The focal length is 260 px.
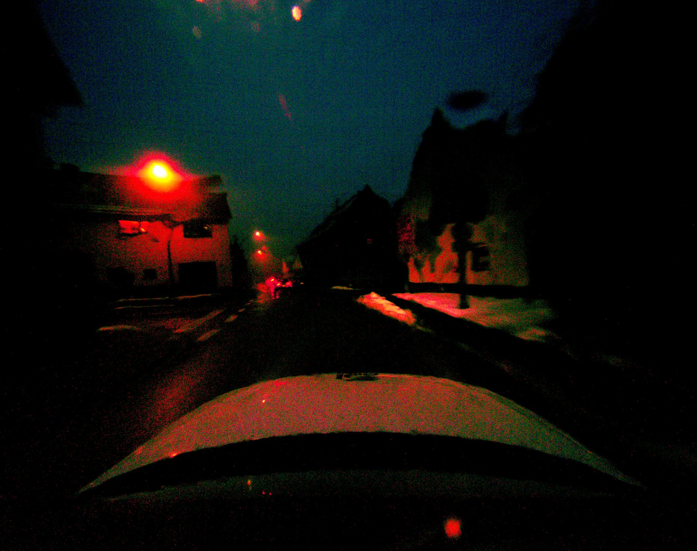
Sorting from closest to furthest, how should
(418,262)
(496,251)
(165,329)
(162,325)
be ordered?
(165,329)
(162,325)
(496,251)
(418,262)

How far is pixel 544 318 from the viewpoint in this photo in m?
7.07

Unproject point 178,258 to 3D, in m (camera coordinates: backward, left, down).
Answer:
(-19.13, 12.80, -1.09)

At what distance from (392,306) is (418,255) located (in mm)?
6821

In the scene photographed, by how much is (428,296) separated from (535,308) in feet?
14.7

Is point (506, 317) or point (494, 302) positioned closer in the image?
point (506, 317)

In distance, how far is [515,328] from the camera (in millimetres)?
6337

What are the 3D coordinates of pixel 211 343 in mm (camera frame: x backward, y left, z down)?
(-6242, 3396, 1635)

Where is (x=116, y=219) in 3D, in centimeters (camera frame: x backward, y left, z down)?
(-1747, 1584, -362)

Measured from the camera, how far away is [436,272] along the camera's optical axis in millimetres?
15267

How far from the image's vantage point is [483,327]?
6727mm

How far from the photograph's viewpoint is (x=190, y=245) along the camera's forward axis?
19509mm

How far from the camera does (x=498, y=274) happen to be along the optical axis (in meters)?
11.8

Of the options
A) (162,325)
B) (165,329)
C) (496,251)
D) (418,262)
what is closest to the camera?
(165,329)

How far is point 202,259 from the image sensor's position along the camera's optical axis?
19.9 m

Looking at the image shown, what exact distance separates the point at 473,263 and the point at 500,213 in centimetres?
262

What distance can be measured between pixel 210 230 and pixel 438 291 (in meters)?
17.2

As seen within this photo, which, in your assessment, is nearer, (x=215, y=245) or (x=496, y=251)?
(x=496, y=251)

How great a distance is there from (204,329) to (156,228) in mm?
14927

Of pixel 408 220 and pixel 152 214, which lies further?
pixel 152 214

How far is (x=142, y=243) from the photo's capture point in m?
18.1

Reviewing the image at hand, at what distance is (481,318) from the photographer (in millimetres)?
7649

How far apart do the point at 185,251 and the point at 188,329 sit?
45.4ft
